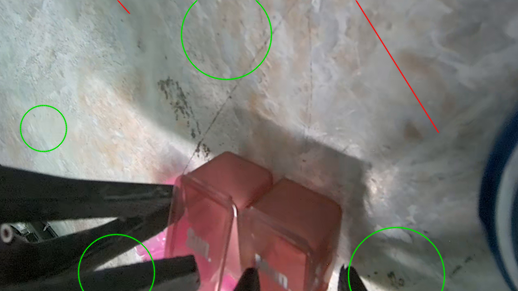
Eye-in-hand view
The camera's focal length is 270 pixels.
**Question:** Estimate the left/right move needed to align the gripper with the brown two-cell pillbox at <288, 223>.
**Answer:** 0.2 centimetres to the left or so.

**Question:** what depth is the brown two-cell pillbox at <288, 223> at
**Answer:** Roughly 8.5 centimetres.

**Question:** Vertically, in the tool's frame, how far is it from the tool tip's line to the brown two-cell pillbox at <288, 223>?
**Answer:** The brown two-cell pillbox at <288, 223> is 2.5 centimetres up.

